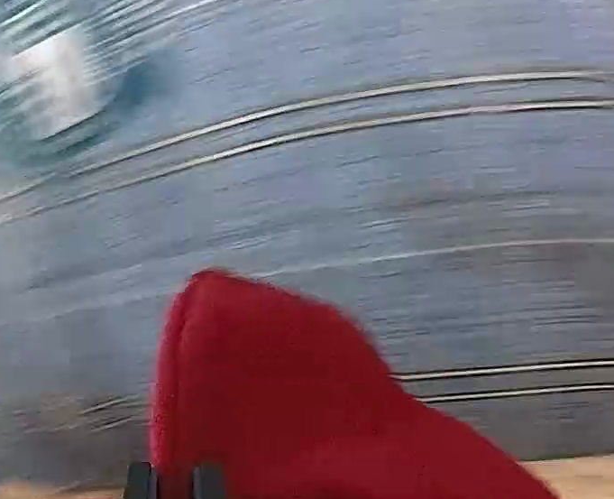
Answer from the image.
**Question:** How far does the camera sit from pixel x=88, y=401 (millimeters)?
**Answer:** 362 mm.

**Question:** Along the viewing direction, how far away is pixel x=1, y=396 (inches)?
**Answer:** 14.7 in.

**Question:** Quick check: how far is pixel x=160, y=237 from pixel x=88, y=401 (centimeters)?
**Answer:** 13.6 cm.

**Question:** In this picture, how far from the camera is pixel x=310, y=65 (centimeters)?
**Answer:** 29.2 cm.

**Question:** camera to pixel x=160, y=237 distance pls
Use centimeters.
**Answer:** 33.1 cm.

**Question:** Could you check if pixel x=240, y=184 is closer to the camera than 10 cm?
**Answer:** No.

